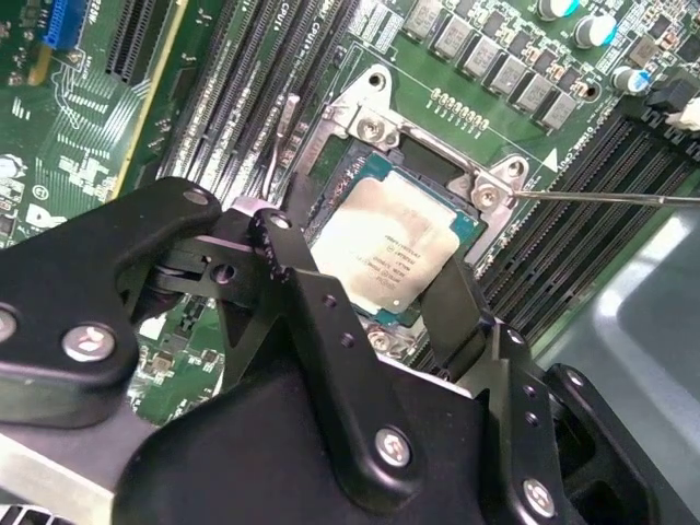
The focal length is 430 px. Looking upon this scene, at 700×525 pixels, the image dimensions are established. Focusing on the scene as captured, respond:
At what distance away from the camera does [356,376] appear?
0.070 m

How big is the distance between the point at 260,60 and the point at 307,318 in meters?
0.091

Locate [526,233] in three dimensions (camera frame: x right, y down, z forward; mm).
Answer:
(65, -10, 159)

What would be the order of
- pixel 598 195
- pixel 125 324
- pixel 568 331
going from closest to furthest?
pixel 125 324
pixel 598 195
pixel 568 331

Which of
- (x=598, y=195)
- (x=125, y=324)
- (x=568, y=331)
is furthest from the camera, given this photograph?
(x=568, y=331)

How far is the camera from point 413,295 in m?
0.159

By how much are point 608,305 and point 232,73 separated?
0.536 feet

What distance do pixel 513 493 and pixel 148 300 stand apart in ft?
0.261

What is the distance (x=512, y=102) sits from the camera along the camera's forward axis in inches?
5.47

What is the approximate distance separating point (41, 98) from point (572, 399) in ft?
0.578

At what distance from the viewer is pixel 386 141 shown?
0.142m

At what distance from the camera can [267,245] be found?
102 millimetres

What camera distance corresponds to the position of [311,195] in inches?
5.95

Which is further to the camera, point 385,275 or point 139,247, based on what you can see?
point 385,275

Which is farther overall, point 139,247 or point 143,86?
point 143,86

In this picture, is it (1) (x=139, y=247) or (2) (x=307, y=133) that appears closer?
(1) (x=139, y=247)

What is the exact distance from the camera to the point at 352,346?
7.7cm

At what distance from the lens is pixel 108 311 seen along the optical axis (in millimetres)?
63

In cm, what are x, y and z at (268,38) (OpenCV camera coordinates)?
(-2.4, -6.6, 12.9)

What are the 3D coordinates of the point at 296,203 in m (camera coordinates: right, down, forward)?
(-0.018, -0.020, 0.152)

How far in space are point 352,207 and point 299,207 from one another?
21 millimetres

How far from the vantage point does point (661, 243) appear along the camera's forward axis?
163mm

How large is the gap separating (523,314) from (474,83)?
92mm
